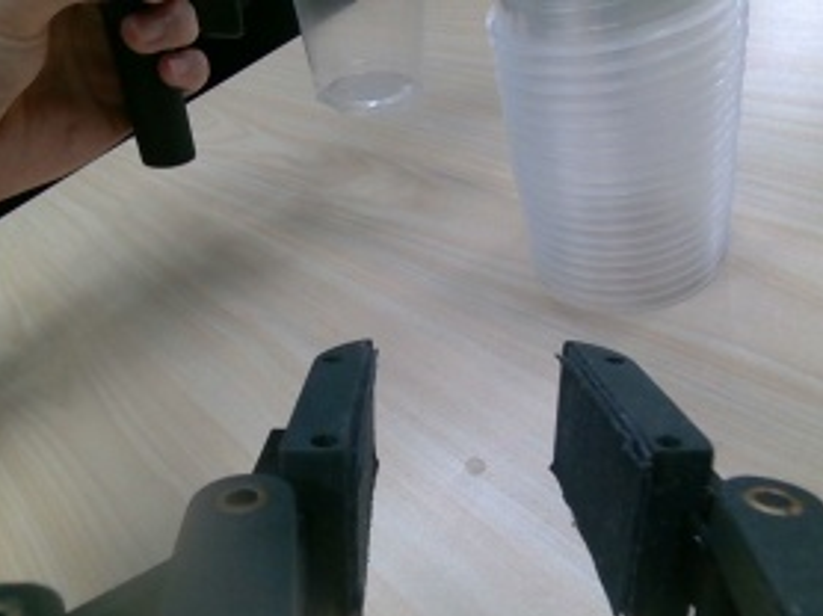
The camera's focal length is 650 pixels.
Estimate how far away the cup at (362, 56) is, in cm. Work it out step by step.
Physical span ≈ 4.7 cm
Edges: (309, 56), (421, 56)
Span in pixels = 421 − 309 = 112 px
Depth = focal length × physical span / span in pixels = 650 × 4.7 / 112 = 27.3 cm
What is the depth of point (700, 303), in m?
0.21
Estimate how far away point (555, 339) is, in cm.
22.1
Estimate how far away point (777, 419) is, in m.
0.18
